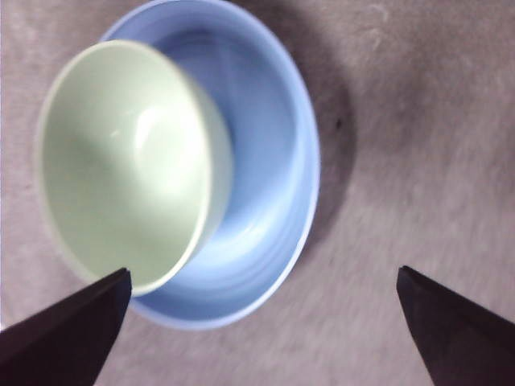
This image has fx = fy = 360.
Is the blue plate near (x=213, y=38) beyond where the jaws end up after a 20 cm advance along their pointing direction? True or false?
False

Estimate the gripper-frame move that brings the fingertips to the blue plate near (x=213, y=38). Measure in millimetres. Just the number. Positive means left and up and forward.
+32, +80, +146

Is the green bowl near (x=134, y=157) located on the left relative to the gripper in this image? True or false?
True

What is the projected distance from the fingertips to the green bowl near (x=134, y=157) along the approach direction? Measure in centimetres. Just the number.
14.9

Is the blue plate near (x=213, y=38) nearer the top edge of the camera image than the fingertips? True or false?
True

